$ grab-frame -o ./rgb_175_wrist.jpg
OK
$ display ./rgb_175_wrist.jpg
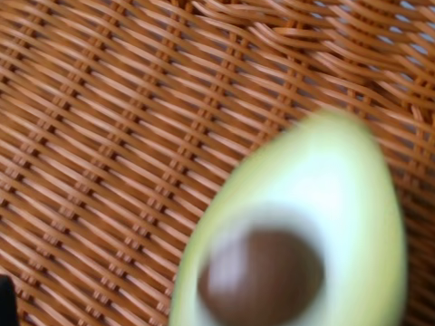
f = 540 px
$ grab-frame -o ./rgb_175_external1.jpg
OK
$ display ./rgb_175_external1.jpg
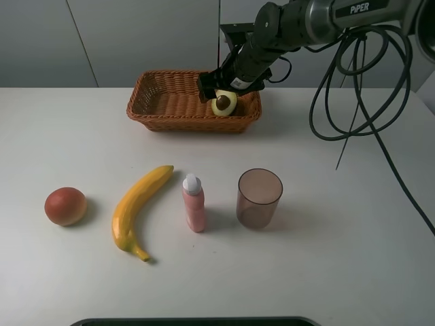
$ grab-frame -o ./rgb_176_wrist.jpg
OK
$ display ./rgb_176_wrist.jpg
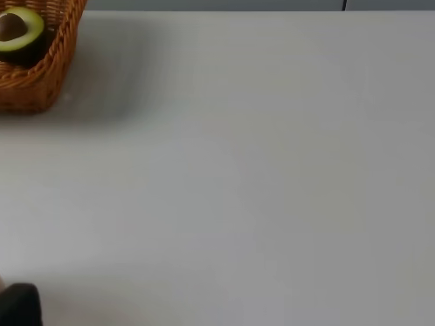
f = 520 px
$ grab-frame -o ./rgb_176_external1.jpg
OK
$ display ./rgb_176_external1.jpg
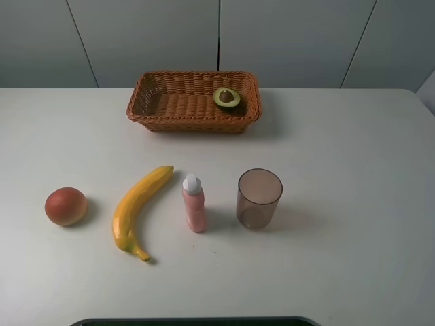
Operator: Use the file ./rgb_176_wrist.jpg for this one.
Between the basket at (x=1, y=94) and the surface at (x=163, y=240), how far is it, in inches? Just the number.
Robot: 8.2
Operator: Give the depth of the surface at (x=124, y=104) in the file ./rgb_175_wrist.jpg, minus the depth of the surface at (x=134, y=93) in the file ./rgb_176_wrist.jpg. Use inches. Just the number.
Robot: -14.2
